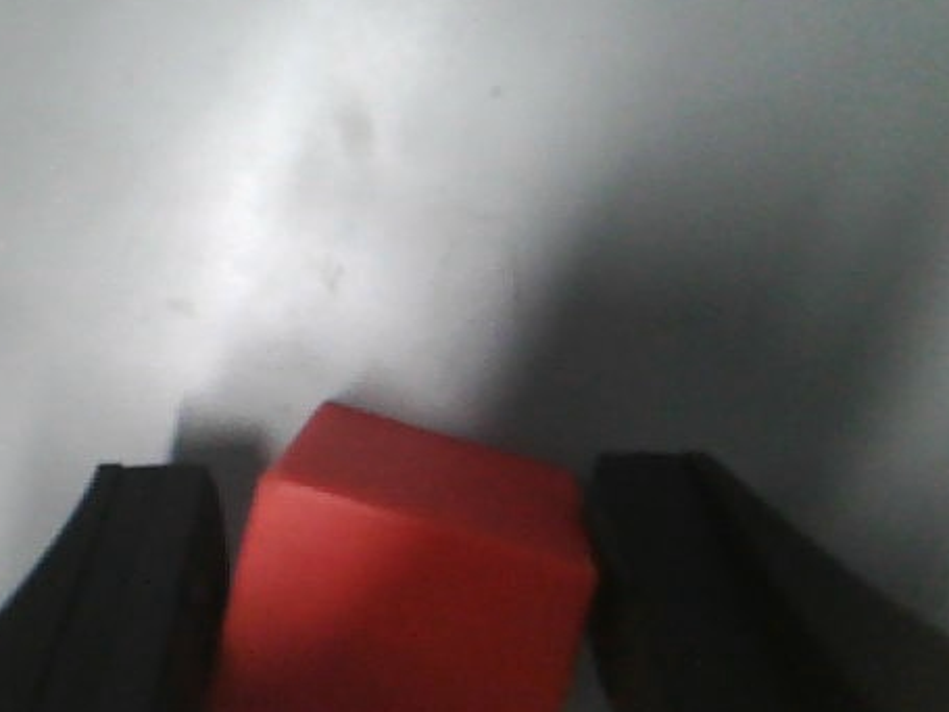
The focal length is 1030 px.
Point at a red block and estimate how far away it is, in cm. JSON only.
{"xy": [416, 577], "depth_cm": 10.1}
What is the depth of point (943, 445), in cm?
13.7
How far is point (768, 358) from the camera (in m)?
0.14
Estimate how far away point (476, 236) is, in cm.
13.9
